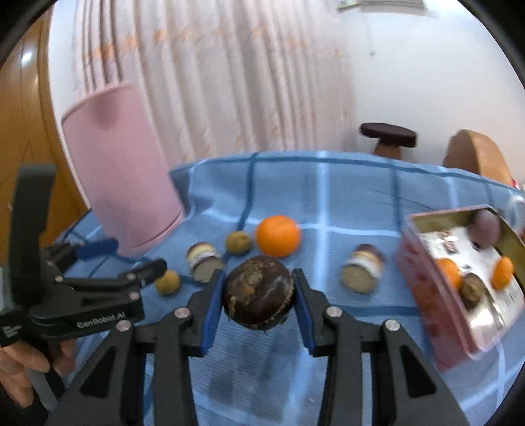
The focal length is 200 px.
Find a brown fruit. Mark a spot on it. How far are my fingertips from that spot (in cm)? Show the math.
Where the fingertips would meet: at (257, 279), depth ≈ 12.9 cm
Brown fruit: at (258, 293), depth ≈ 9.5 cm
Forward = object depth - fingertip depth = 9.5 - 12.9 = -3.4 cm
Right of the fingertips ≈ 0.0 cm
Down from the fingertips ≈ -0.2 cm
Straight-line distance = sqrt(forward^2 + right^2 + down^2) = sqrt((-3.4)^2 + 0.0^2 + (-0.2)^2) = 3.4 cm
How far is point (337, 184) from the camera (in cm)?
24.5
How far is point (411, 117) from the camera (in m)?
1.491
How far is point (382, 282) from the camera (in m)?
0.153
